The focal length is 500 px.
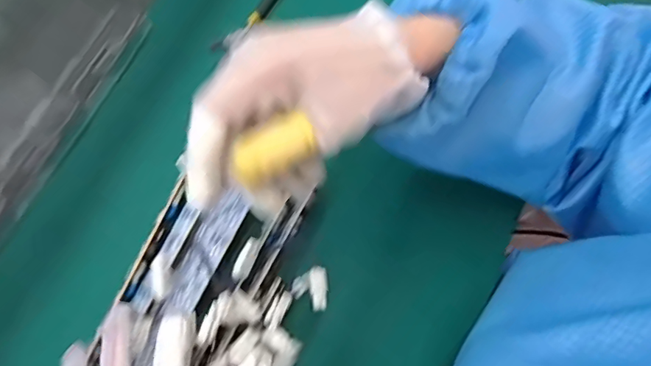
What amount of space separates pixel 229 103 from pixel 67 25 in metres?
0.267

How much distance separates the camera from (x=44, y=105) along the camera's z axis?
0.397m

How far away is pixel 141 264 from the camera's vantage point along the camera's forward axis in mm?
361

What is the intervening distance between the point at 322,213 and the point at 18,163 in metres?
0.239

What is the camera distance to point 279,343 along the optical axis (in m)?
0.291

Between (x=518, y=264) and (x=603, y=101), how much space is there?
128 mm

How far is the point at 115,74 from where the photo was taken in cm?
41.4

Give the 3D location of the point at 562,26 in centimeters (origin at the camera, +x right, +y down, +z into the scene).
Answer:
(14.7, -9.8, 32.5)

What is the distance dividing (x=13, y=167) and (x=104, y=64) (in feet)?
0.359

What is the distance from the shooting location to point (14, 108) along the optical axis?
396mm

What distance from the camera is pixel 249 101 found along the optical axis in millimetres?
236

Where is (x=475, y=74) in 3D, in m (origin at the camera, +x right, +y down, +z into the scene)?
(0.074, -0.054, 0.256)

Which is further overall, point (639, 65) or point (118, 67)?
point (118, 67)

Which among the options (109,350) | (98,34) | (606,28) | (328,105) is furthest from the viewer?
(98,34)

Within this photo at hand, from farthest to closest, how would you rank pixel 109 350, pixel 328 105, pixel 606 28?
pixel 606 28, pixel 109 350, pixel 328 105

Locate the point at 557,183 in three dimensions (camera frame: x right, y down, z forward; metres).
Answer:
(0.178, 0.001, 0.398)

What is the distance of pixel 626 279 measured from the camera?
10.84 inches

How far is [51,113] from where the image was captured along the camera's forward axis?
15.47 inches

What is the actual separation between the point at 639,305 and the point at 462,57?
0.151 m

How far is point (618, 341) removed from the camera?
0.810 feet

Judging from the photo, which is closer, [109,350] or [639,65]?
[109,350]

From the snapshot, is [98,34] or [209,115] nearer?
[209,115]

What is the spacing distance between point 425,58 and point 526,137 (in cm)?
7.7
